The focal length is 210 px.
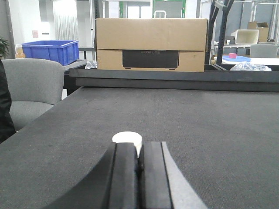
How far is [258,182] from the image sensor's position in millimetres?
358

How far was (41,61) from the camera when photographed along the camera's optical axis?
115.6 cm

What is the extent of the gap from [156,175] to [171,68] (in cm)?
85.9

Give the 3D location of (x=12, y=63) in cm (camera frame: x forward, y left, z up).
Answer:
(116.0, 65.0, 16.8)

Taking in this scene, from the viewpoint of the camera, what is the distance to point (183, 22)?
2.800 feet

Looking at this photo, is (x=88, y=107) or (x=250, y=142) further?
(x=88, y=107)

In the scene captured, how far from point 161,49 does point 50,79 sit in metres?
0.628

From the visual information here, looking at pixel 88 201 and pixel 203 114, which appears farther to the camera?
pixel 203 114

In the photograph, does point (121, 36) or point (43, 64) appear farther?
point (43, 64)

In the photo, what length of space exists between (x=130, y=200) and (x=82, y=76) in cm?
91.5

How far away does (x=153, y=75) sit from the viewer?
2.995 ft

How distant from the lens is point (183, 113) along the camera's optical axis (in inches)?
25.92

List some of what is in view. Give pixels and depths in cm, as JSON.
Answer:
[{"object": "blue crate", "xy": [50, 50], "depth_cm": 138.9}, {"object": "large cardboard box", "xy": [151, 43], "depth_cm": 87.9}, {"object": "belt", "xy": [196, 126], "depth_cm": 56.5}, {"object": "grey chair", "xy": [30, 86], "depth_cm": 117.1}]

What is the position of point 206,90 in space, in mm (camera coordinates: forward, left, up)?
(915, -306, 20)

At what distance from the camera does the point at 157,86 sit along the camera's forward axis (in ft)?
3.058

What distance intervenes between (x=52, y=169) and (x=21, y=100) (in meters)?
0.935

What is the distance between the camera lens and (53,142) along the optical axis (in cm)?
48.0

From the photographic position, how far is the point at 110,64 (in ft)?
2.954
